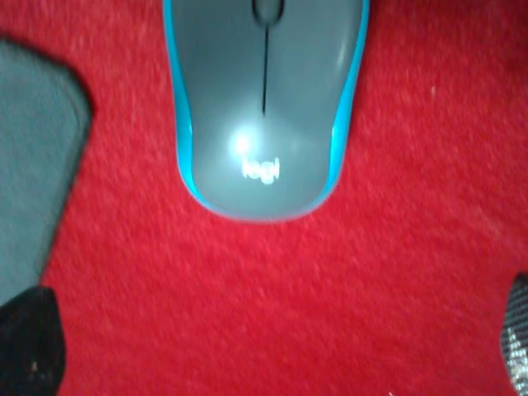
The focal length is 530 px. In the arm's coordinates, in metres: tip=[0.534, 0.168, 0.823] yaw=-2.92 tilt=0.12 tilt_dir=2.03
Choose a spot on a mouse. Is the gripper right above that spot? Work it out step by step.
Mouse: pixel (265, 51)
Where the gripper would land: (268, 216)
Error right in the image ≈ -0.001 m
Error up in the image ≈ 0.051 m
Image right, in the arm's axes = (cos(yaw), sin(yaw)) = (cos(-2.92), sin(-2.92)) = (-0.976, -0.220)
Image up, in the arm's axes = (-sin(yaw), cos(yaw)) = (0.220, -0.976)
Move = error right · image right + error up · image up = -0.001 · (-0.976, -0.220) + 0.051 · (0.220, -0.976) = (0.012, -0.050) m
Target = tip + move = (0.534, 0.168) + (0.012, -0.050) = (0.546, 0.118) m
Distance to move = √(0.012² + (-0.050)²) = 0.051 m
Lined up (within 0.02 m)? 0.051 ≥ 0.02, so no
